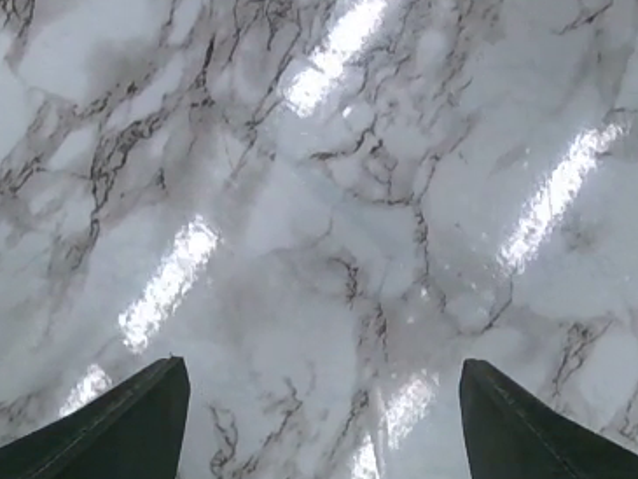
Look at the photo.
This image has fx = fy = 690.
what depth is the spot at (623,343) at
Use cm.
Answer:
The camera is 28.0 cm from the spot at (623,343).
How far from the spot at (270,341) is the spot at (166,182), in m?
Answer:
About 0.074 m.
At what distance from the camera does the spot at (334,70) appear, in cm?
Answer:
Looks like 27.5 cm.
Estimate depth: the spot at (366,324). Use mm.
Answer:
That's 275 mm.
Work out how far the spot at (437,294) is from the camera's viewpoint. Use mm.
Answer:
About 276 mm.
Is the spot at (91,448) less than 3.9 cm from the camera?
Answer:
No.
